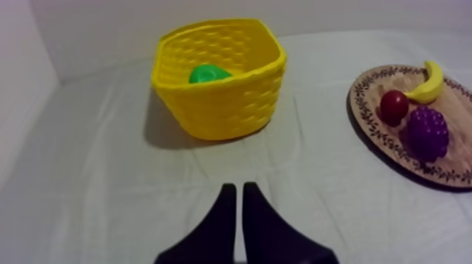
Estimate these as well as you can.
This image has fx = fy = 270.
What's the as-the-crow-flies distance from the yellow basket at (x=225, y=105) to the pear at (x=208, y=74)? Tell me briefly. It comes to 12.3 centimetres.
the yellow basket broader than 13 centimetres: Yes
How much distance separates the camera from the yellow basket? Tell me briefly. It's about 35.3 centimetres away.
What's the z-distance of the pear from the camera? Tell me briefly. Looks like 45.3 centimetres.
